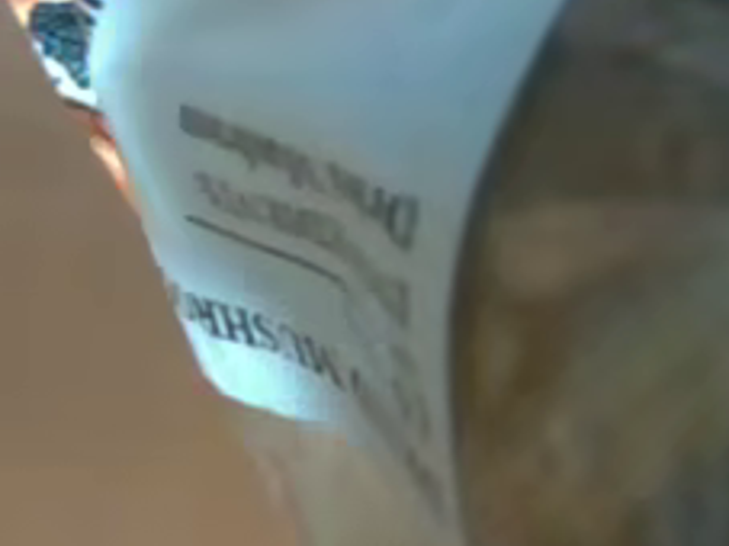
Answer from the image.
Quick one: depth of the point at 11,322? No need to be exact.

49 cm

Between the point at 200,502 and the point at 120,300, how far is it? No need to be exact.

10 cm

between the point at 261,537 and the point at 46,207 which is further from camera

the point at 46,207

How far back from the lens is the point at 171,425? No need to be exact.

46 cm

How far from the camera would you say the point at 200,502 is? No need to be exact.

44 cm

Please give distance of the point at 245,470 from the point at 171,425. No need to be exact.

4 cm

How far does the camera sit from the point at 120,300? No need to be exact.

49 cm

